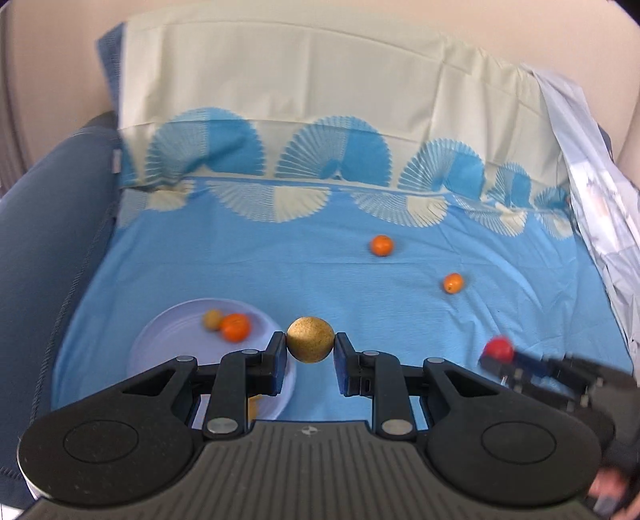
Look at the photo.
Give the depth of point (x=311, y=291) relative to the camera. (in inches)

approx. 17.3 inches

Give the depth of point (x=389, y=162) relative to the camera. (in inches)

approx. 25.6 inches

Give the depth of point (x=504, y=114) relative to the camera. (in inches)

approx. 24.1 inches

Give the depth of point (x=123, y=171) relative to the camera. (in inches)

approx. 19.6 inches

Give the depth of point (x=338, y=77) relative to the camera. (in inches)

approx. 20.5 inches

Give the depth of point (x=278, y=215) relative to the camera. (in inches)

approx. 22.0 inches

